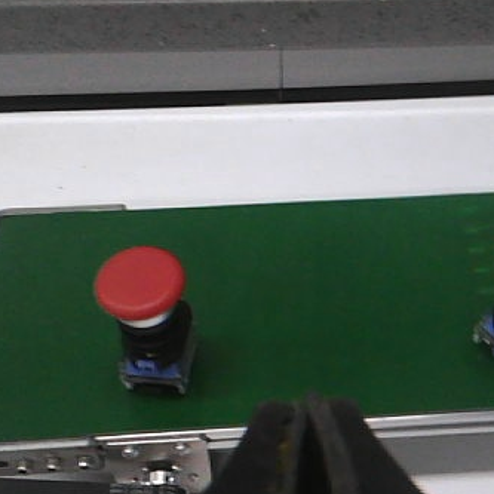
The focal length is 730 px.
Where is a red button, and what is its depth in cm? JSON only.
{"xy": [140, 284], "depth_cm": 31.5}
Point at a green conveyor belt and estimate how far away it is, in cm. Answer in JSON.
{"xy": [340, 298], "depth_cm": 39.3}
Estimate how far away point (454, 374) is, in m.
0.36
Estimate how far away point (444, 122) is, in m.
0.58
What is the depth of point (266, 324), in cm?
38.3
